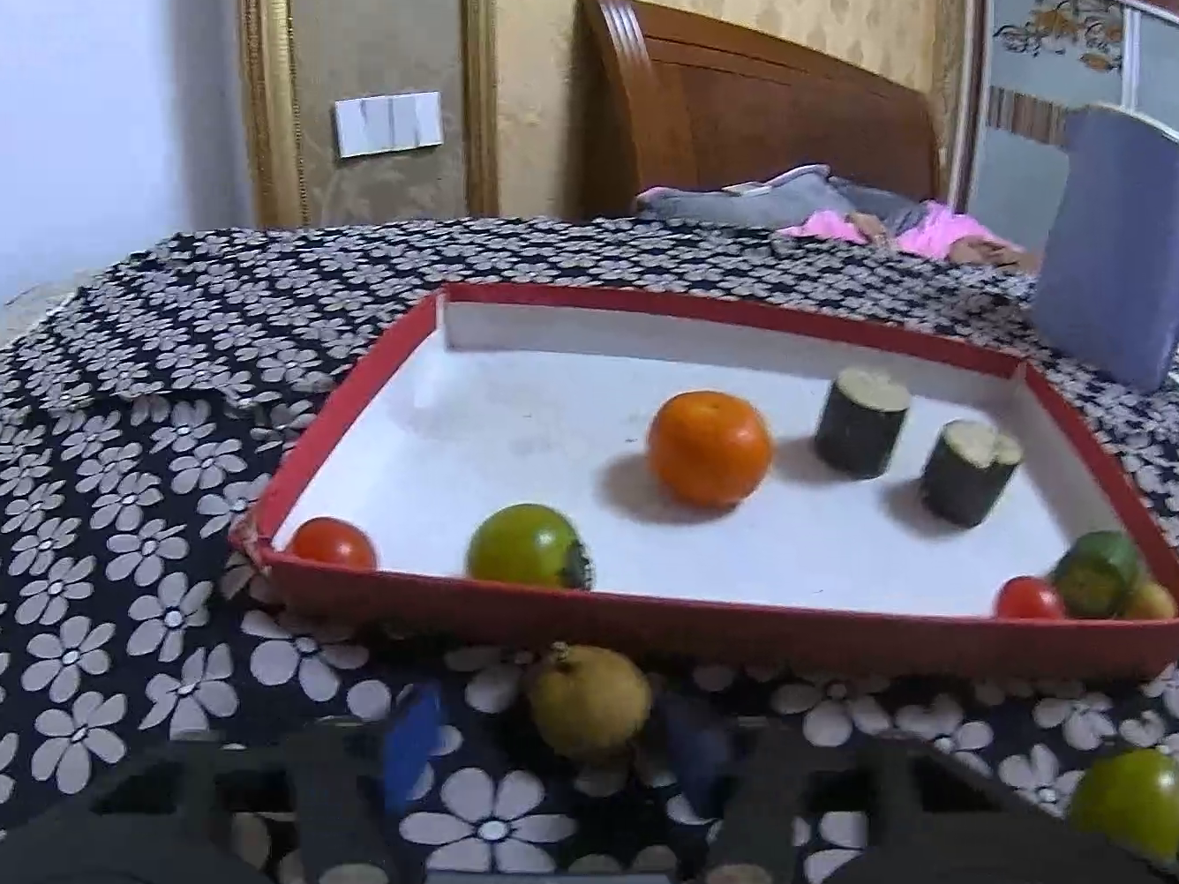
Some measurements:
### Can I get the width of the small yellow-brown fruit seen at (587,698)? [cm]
I'd estimate 2.6 cm.

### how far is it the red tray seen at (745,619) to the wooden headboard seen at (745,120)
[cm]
146.5 cm or so.

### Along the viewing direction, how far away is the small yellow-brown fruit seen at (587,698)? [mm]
135 mm or so.

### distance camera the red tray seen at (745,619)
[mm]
The camera is 152 mm from the red tray seen at (745,619).

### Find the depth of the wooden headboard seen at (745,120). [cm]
I'd say 120.7 cm.

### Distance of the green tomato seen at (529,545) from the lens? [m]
Around 0.171 m.

